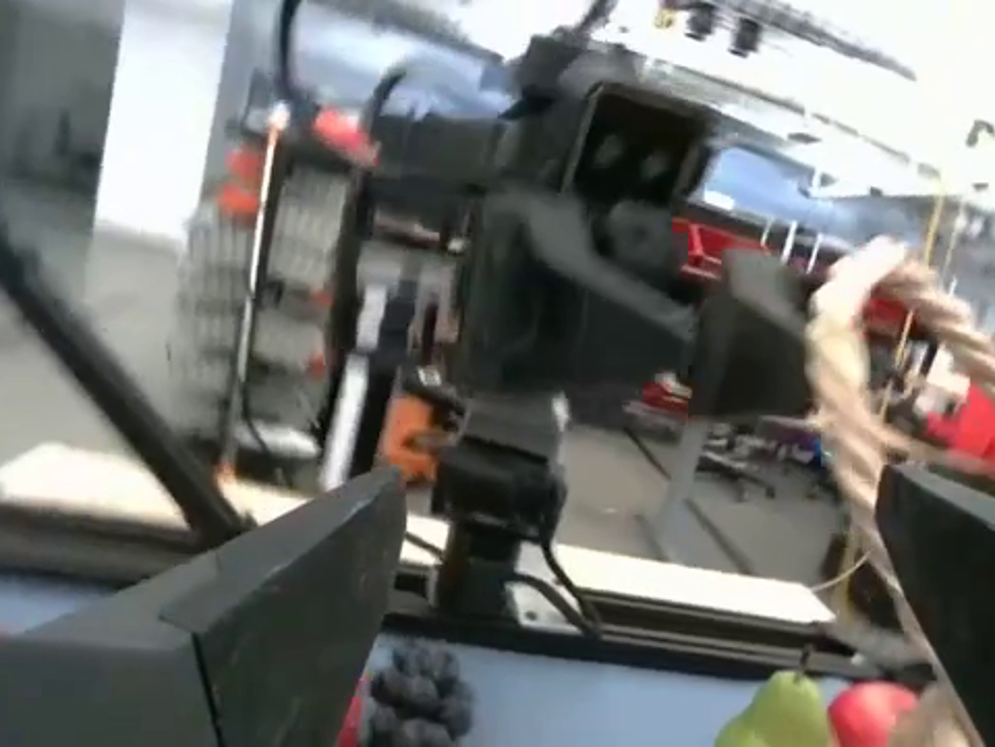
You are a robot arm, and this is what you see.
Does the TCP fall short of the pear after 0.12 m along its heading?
Yes.
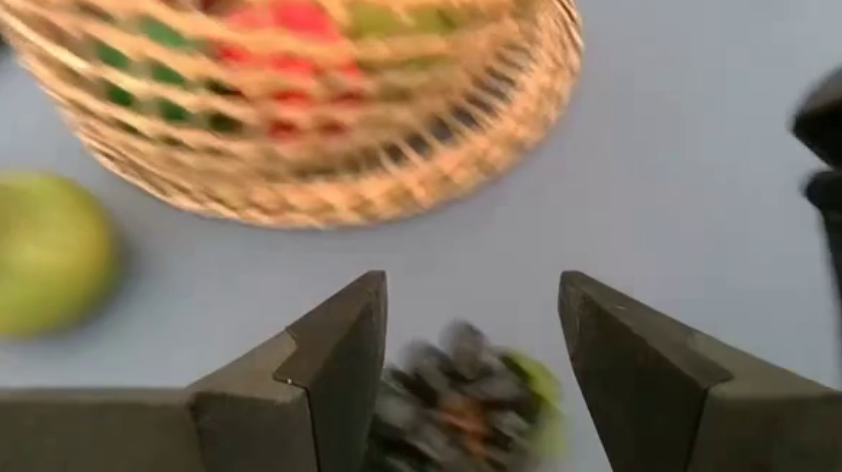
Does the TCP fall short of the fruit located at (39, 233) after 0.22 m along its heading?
No.
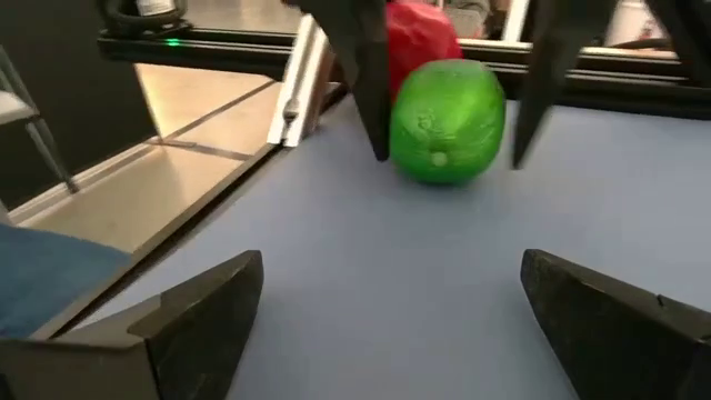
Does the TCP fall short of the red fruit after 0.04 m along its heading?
Yes.
